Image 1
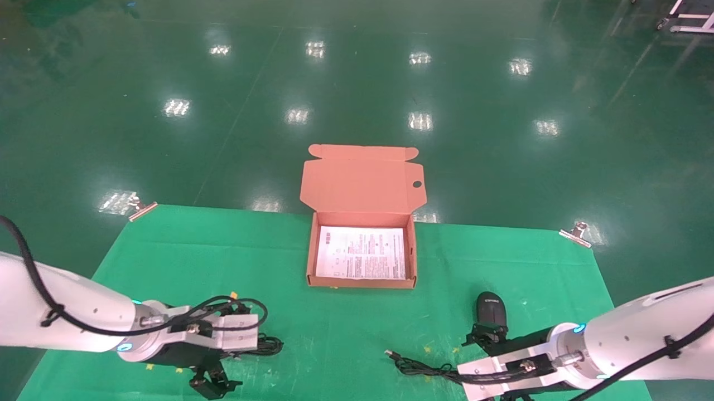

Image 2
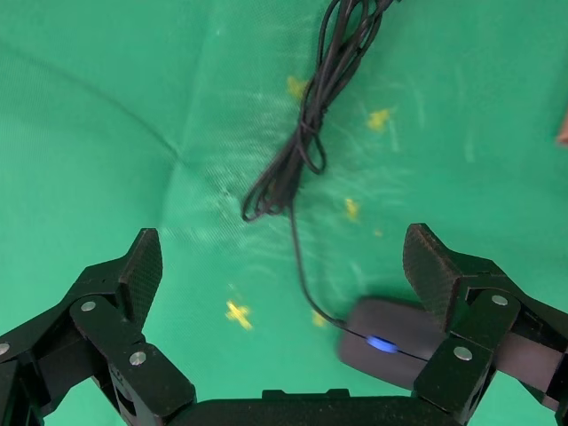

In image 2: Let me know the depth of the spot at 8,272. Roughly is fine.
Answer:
208 millimeters.
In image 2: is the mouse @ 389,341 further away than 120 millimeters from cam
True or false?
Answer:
True.
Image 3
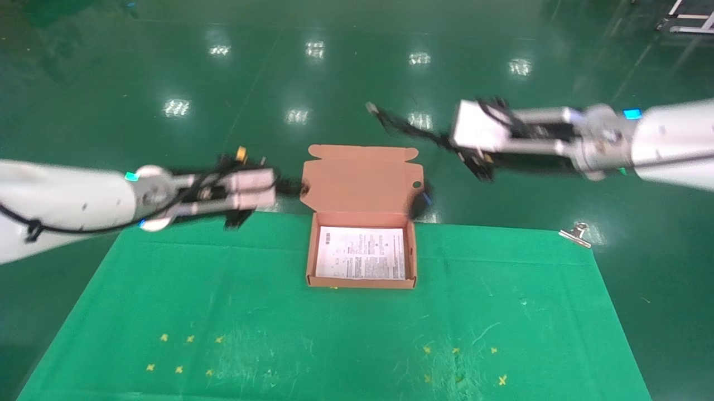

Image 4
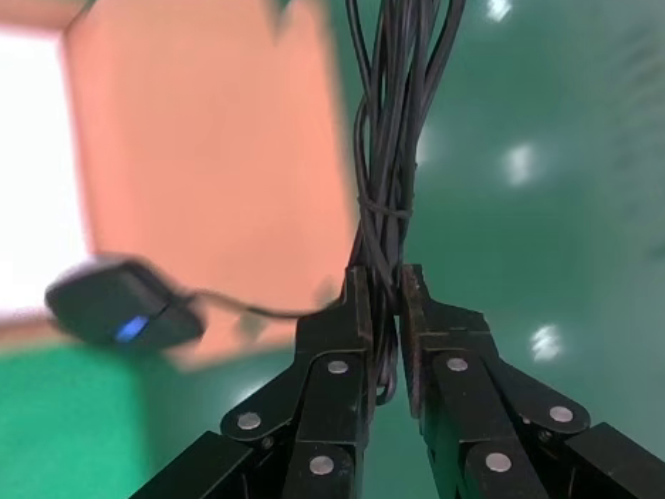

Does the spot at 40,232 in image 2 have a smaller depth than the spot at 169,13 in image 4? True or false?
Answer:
True.
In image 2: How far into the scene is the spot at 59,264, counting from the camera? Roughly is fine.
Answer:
216 millimeters.
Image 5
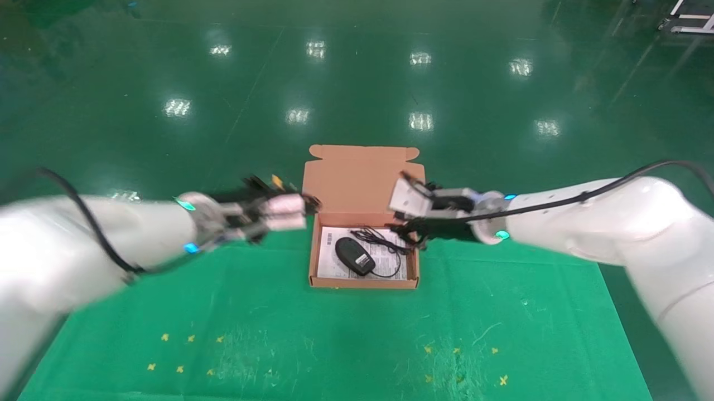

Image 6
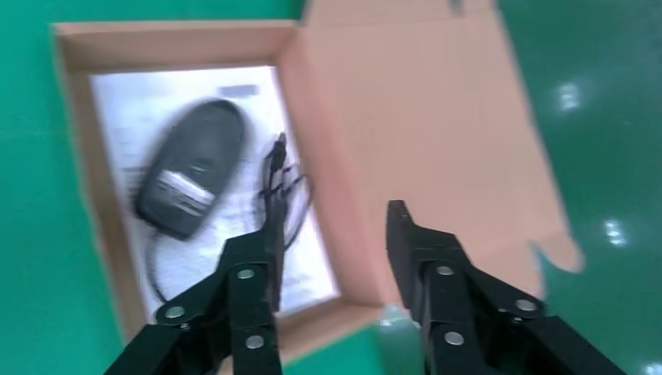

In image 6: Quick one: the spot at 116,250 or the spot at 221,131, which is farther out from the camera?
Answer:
The spot at 221,131.
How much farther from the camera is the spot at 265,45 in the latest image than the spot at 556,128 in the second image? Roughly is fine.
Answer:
107 millimeters.
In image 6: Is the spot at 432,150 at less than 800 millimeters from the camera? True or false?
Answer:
True.
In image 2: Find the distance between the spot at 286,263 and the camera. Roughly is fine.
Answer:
257 millimeters.
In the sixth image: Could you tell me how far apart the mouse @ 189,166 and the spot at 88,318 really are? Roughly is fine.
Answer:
126 millimeters.
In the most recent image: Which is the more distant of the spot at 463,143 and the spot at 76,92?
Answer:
The spot at 463,143.
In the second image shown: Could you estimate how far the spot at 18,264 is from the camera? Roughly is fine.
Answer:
208 millimeters.
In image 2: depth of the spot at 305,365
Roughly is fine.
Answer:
280 millimeters.
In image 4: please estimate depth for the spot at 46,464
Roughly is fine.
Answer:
435 millimeters.
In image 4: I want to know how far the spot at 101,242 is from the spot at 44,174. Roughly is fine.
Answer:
65 millimeters.
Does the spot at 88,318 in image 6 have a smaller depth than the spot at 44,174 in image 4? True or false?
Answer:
True.
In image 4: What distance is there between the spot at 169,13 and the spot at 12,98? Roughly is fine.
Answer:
139 millimeters.
